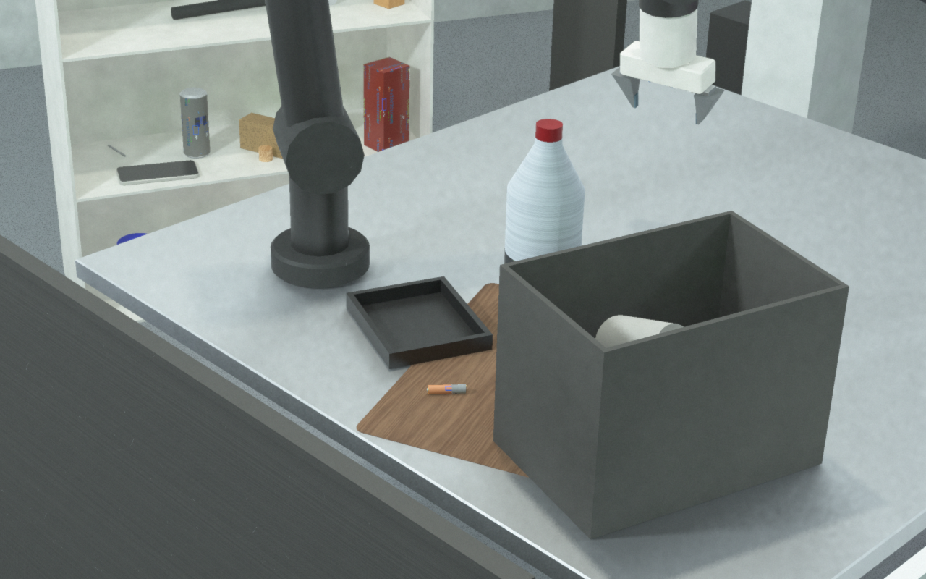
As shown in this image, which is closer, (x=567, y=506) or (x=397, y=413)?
(x=567, y=506)

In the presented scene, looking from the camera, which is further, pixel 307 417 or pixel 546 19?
pixel 546 19

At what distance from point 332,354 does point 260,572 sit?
0.538m

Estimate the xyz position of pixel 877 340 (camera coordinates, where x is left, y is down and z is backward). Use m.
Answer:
(-0.515, 0.063, -2.020)

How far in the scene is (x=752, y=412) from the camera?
1.684 m

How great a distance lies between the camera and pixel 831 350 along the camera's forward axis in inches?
67.05

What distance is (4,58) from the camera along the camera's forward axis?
14.555 ft

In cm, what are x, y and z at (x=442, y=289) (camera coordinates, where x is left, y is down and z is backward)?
(2.6, 0.0, -208.8)

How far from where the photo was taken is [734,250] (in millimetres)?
1826

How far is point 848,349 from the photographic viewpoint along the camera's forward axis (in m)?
1.998

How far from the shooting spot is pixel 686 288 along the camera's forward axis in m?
1.836

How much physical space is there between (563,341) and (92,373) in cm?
46.0

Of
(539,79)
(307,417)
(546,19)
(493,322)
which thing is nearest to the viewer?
(307,417)

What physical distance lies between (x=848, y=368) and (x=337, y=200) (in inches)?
26.42

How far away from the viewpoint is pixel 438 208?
7.622ft

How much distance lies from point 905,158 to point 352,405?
1.097 metres

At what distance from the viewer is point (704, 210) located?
2339 mm
